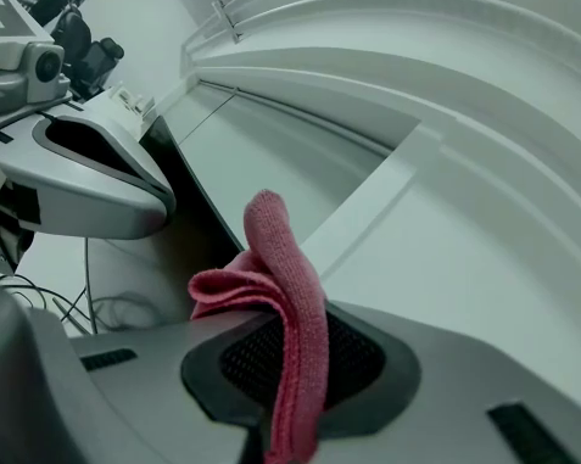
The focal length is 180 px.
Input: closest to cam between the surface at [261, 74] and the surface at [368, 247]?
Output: The surface at [368, 247].
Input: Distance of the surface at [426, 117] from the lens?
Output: Approximately 44.9 cm.
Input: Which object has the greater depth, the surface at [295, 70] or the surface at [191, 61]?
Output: The surface at [191, 61].
